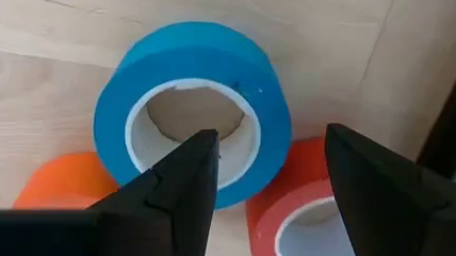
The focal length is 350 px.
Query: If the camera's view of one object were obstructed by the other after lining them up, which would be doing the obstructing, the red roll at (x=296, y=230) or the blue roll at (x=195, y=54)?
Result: the blue roll
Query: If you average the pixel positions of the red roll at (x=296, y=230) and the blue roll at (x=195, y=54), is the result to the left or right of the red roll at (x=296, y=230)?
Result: left
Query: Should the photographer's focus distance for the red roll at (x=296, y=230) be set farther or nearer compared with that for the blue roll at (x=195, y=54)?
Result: farther
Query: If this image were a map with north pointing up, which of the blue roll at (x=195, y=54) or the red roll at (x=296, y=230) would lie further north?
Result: the blue roll
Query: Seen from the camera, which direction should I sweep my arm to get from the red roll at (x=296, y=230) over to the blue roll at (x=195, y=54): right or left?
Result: left
